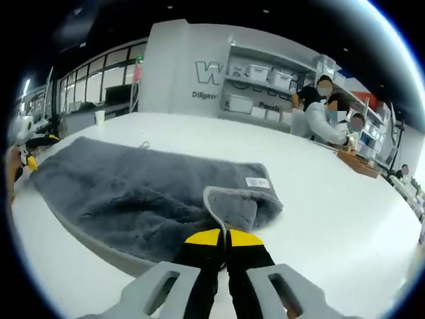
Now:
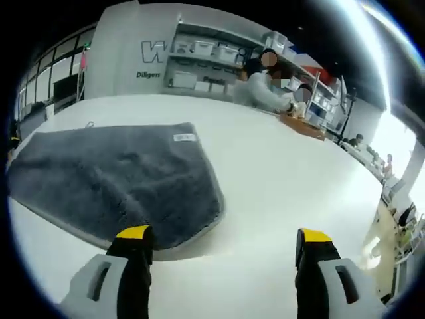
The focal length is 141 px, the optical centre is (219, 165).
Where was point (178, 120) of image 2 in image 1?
[245, 156]
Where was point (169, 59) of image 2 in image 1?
[225, 82]
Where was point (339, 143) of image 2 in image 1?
[388, 178]
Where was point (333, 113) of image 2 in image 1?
[382, 142]
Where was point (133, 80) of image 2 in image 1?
[189, 99]
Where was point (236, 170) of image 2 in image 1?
[310, 228]
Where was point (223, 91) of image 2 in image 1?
[279, 119]
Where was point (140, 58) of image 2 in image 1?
[195, 77]
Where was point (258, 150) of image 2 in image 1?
[326, 200]
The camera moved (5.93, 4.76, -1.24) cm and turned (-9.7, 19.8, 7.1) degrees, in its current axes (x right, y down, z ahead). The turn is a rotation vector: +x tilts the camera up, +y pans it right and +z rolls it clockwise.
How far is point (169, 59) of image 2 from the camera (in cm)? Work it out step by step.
Same point in image 1: (225, 82)
Lens distortion: too large to triangulate
Depth ≈ 189.2 cm
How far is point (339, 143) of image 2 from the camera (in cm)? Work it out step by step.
Same point in image 1: (388, 178)
Lens distortion: too large to triangulate
Depth ≈ 127.1 cm
